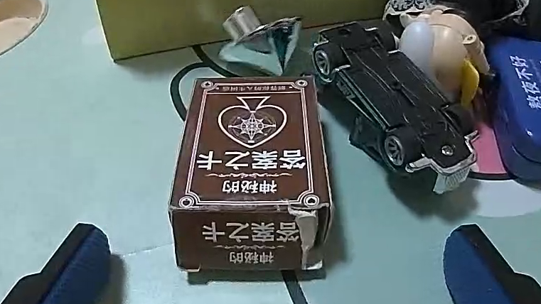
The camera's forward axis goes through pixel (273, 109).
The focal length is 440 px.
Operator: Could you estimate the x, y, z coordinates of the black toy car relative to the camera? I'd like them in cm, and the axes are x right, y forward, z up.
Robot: 3.6, 12.7, 0.4
